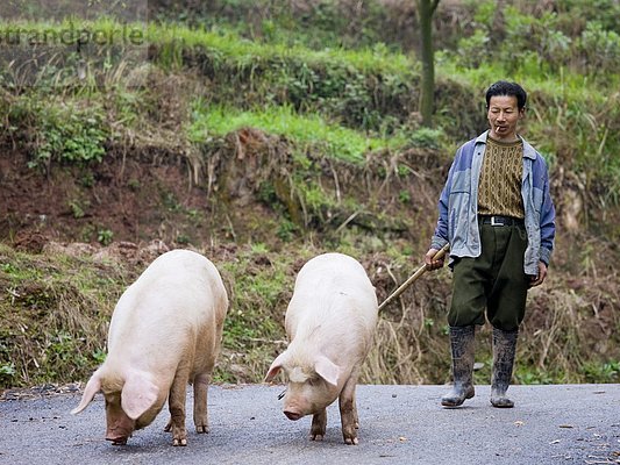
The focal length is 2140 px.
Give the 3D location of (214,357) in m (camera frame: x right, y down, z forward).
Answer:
(-0.60, 0.79, 13.60)

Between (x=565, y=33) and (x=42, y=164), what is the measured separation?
52.0 ft

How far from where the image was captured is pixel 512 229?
49.9ft

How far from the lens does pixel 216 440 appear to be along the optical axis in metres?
13.0

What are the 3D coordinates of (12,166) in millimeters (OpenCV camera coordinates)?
(-3549, -783, 25566)

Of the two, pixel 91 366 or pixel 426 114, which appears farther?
pixel 426 114

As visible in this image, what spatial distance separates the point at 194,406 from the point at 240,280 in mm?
10142

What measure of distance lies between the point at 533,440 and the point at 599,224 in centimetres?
1832

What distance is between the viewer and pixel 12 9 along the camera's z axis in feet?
102

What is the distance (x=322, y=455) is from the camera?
11.8 meters

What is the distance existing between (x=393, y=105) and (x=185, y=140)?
5.75 metres

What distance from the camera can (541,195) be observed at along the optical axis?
1534 centimetres

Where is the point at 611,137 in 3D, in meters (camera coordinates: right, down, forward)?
(4.57, -1.44, 32.51)

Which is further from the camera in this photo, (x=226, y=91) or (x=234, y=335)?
(x=226, y=91)

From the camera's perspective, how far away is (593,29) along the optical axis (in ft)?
124

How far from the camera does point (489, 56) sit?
37.0 m

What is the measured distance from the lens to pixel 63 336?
65.7ft

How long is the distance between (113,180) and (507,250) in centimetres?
1196

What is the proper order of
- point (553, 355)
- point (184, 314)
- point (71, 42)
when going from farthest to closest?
point (71, 42), point (553, 355), point (184, 314)

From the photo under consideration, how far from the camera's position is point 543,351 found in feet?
81.3

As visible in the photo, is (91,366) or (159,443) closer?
(159,443)

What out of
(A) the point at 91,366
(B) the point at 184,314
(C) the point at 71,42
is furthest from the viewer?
(C) the point at 71,42

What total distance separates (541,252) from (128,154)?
1240 cm
